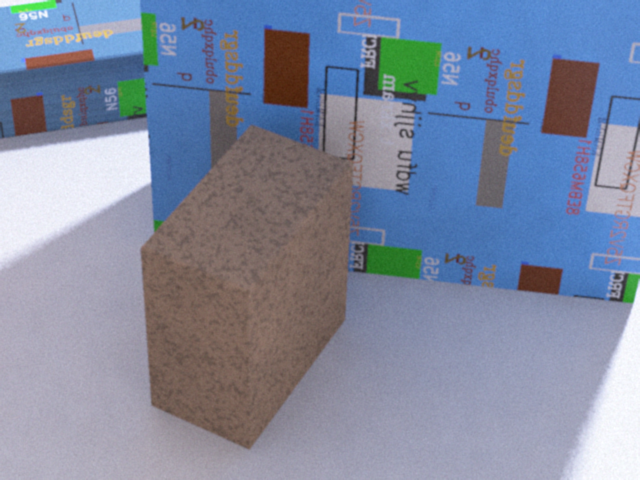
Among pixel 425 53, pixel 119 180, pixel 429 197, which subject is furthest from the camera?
pixel 119 180

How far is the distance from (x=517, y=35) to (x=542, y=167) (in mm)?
59

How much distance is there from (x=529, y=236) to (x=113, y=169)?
0.584 ft

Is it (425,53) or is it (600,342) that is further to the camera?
(600,342)

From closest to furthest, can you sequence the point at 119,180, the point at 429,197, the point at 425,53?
the point at 425,53 → the point at 429,197 → the point at 119,180

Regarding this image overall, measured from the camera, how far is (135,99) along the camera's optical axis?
2.331 ft

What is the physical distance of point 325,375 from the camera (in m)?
0.618

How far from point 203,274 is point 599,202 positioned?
0.158 meters

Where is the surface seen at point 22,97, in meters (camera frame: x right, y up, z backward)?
(-0.122, 0.059, -0.695)

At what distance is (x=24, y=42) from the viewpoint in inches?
27.44

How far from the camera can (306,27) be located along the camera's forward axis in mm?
576

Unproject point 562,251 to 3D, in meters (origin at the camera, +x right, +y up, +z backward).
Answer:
(0.091, -0.004, -0.633)

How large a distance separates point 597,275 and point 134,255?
179 millimetres

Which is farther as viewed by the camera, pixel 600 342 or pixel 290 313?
pixel 600 342

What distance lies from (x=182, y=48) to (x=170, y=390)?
120 millimetres

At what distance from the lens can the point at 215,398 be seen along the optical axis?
582 millimetres

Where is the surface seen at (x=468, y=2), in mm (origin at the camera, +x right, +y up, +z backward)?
(49, 79, -560)

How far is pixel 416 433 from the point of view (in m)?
0.600

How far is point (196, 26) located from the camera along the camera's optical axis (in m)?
0.583

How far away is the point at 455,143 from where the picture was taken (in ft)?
1.980

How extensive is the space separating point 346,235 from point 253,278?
2.82 inches

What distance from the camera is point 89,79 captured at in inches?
27.44
